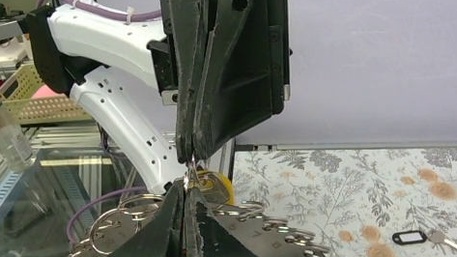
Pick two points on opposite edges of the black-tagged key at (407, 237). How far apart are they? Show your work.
Real size ~ 5.0 cm
Endpoints: (392, 239), (426, 235)
Size in the image = sqrt((426 - 392)**2 + (239 - 235)**2) = 34 px
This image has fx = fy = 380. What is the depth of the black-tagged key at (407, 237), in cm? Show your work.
Distance = focal length * real size / size in the image = 380 * 5.0 / 34 = 55.9 cm
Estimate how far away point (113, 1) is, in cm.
70.0
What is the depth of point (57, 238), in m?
0.71
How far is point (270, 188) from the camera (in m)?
0.69
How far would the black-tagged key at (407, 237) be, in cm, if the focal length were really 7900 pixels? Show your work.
Distance = focal length * real size / size in the image = 7900 * 5.0 / 34 = 1161.8 cm
